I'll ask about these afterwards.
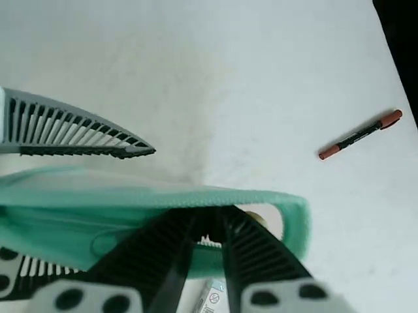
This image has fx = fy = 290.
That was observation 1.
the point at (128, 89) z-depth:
0.250 m
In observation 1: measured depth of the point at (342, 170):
0.291 m
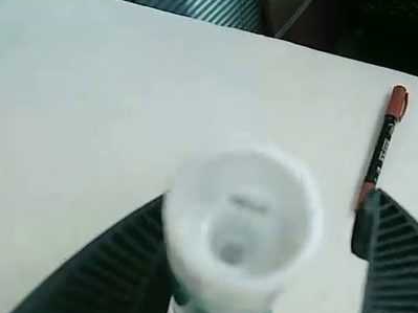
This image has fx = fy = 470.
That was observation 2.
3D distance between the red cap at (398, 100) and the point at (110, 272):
0.357 m
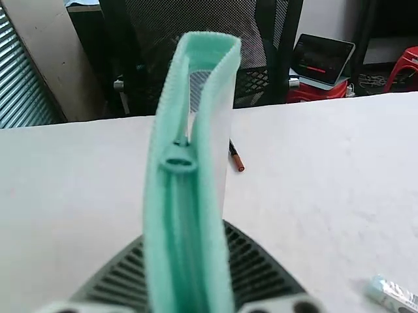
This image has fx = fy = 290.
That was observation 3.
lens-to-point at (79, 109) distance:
1.078 m
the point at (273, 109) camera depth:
0.508 m
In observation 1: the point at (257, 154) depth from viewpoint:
0.275 m
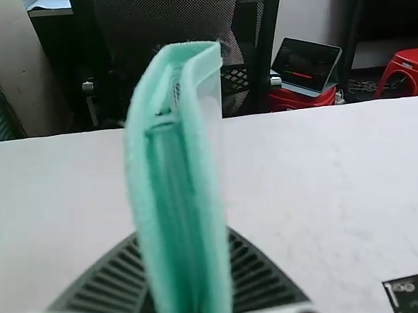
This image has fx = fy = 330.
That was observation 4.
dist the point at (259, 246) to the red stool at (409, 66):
1.786 m
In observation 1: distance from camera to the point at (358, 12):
0.271 m
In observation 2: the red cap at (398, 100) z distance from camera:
0.399 m
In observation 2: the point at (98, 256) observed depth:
0.107 m
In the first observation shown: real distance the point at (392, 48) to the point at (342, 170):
0.125 m
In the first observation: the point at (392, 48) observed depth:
0.281 m
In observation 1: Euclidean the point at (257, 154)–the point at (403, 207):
0.169 m
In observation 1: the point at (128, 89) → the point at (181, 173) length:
0.086 m
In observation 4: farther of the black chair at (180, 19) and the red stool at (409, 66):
the red stool
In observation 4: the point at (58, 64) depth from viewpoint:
1.548 m
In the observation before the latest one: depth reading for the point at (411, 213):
0.316 m
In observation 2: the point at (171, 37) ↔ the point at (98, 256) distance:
0.444 m
